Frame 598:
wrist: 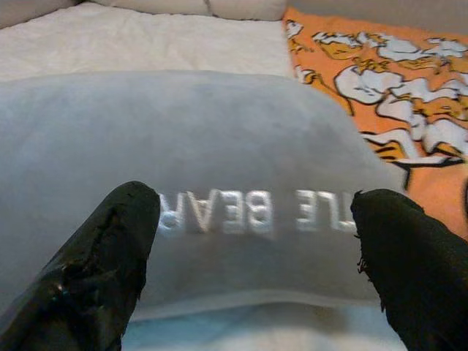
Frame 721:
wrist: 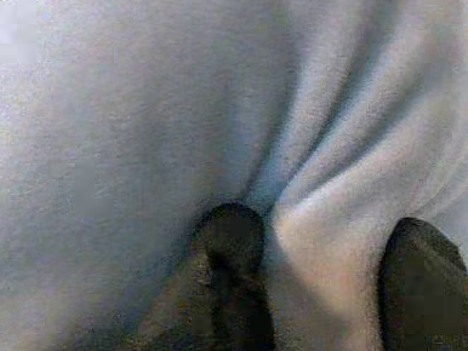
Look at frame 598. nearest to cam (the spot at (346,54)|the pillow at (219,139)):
The pillow at (219,139).
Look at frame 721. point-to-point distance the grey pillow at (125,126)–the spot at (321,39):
37mm.
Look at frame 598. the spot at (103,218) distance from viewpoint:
72mm.
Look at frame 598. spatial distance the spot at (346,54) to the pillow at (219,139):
688mm.
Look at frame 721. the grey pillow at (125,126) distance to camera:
81mm.
